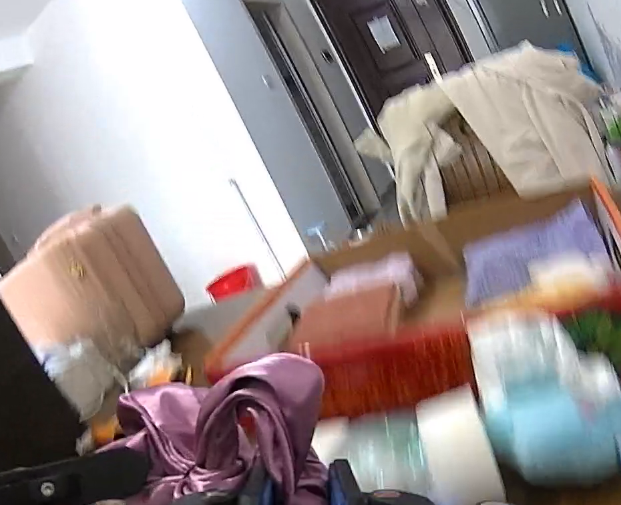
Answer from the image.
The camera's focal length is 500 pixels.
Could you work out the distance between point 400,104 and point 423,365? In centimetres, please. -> Approximately 96.9 cm.
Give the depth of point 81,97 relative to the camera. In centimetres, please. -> Approximately 314.1 cm.
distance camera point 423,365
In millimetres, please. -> Approximately 301 mm.
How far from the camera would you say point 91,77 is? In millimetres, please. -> Approximately 3056 mm.
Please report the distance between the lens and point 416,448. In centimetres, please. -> Approximately 22.8 cm.
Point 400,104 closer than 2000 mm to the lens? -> Yes.
